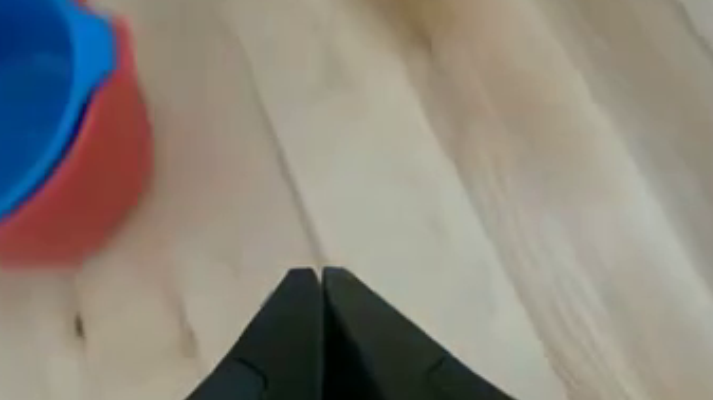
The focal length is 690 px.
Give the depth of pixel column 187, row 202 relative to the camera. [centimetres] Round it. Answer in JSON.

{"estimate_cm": 21}

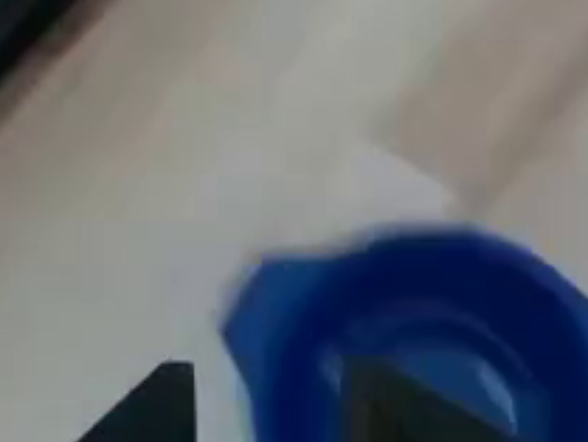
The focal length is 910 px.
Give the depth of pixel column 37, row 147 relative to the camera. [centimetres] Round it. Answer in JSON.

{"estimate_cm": 19}

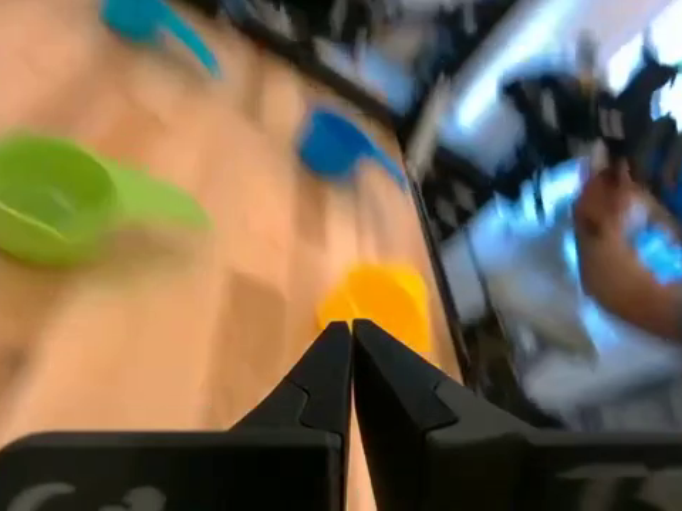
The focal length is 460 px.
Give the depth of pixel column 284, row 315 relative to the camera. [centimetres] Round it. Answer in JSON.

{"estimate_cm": 33}

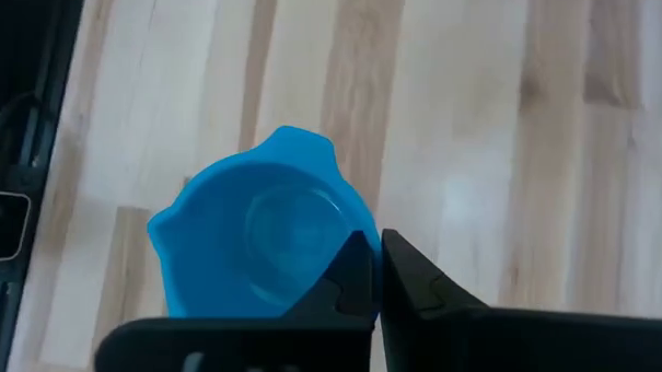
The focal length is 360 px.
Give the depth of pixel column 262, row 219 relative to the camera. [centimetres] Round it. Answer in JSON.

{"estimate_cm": 13}

